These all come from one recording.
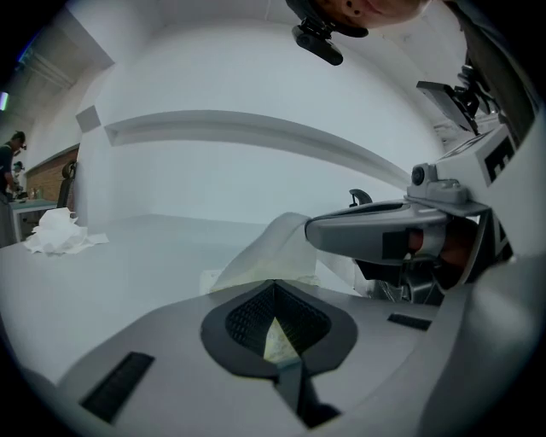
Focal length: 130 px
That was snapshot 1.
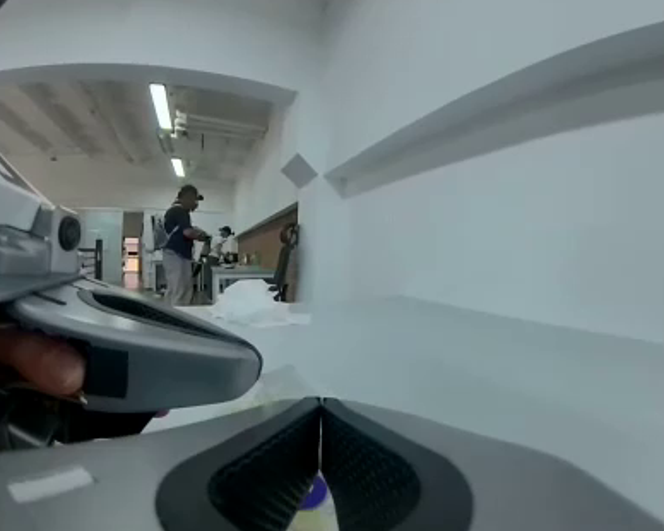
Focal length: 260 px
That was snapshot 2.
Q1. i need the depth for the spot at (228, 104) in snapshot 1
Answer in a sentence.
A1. It's 65.9 centimeters away.

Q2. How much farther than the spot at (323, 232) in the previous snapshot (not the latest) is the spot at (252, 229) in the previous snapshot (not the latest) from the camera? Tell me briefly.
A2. Estimated 66.7 centimeters.

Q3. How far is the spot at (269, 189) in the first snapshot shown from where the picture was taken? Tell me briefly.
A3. Looks like 94.0 centimeters.

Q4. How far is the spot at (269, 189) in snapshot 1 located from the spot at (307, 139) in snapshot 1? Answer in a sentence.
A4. It comes to 52.6 centimeters.

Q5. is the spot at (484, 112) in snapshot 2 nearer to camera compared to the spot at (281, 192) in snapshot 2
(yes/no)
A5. Yes

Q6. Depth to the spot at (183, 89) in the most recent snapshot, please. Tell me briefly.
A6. Estimated at 277.5 centimeters.

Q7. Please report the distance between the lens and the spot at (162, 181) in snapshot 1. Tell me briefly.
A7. 78.3 centimeters.

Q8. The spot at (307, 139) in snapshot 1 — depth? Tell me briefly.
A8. 93.4 centimeters or so.

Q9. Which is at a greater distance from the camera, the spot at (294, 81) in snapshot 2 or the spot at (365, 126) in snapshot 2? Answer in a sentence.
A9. The more distant is the spot at (294, 81) in snapshot 2.

